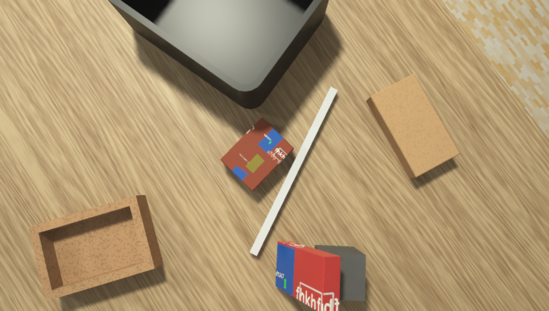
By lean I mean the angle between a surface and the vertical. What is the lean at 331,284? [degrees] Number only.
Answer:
65
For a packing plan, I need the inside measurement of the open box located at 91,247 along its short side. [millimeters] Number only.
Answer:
58
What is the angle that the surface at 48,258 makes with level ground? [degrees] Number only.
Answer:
90
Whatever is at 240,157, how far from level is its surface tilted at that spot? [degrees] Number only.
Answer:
0
